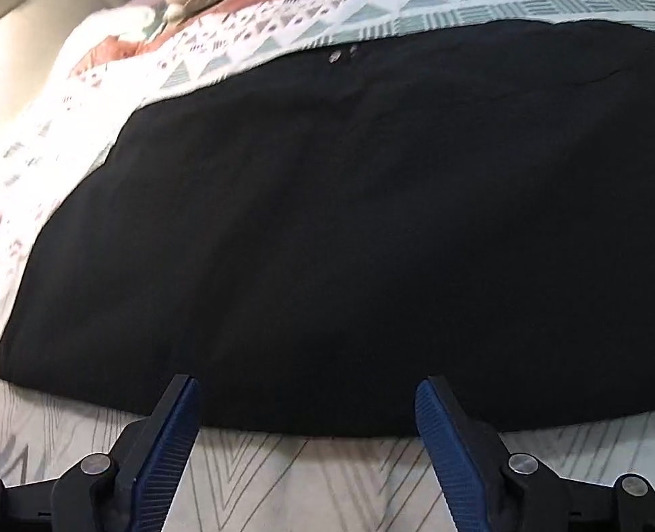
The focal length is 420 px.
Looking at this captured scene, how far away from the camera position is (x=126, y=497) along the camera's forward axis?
68 millimetres

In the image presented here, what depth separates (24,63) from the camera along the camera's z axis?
1.048m

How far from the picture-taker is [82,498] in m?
0.063

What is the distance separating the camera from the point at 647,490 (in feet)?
0.202

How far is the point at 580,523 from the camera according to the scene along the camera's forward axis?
0.204 feet

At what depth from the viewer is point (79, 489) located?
6.5cm

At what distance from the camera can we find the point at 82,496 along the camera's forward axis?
0.063 meters

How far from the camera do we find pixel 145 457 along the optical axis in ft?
0.263
